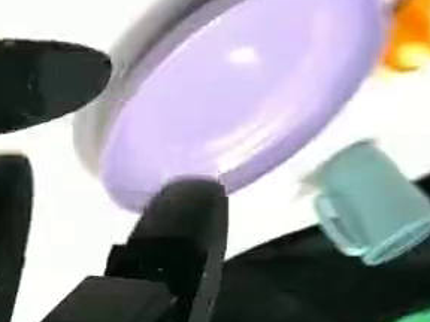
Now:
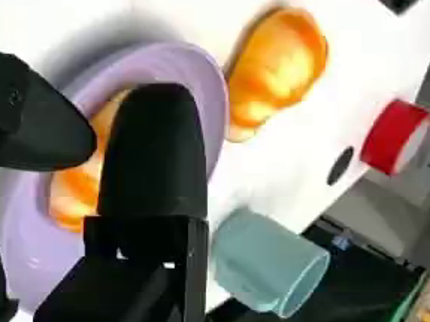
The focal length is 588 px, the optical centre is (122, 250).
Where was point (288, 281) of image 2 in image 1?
[386, 232]
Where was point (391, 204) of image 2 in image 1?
out of view
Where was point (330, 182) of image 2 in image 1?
out of view
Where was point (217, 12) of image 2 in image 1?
out of view
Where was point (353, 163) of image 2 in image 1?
out of view
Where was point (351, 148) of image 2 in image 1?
out of view
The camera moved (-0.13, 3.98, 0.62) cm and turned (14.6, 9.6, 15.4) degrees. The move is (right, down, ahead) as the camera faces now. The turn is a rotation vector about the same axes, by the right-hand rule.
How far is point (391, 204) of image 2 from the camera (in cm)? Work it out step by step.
Match in image 1: out of view, so can't triangulate
Estimated depth ≈ 217.1 cm
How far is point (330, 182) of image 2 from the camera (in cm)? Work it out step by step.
Match in image 1: out of view, so can't triangulate
Estimated depth ≈ 75.4 cm
